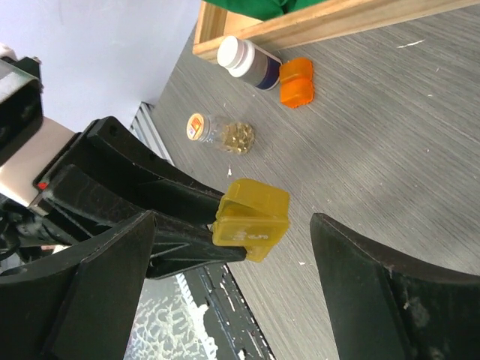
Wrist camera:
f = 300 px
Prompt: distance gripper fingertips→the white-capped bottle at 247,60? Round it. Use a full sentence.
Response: The white-capped bottle at 247,60 is located 29 cm from the end effector's fingertips.

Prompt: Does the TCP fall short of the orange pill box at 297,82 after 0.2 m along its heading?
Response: Yes.

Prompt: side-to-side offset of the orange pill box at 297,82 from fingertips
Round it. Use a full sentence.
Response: The arm's lateral step to align the jaws with the orange pill box at 297,82 is 8 cm right.

